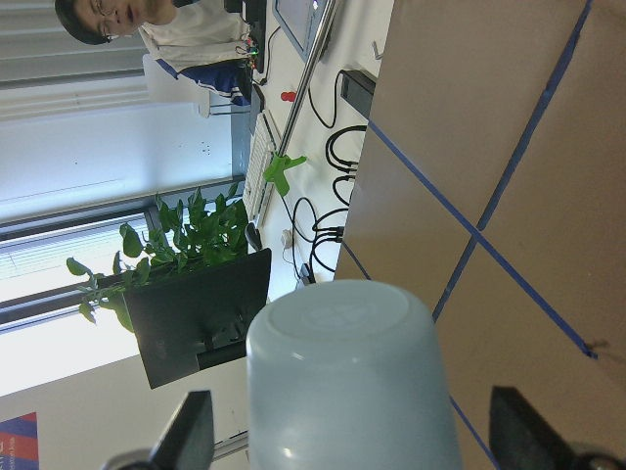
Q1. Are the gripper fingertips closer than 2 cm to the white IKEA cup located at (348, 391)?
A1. Nope

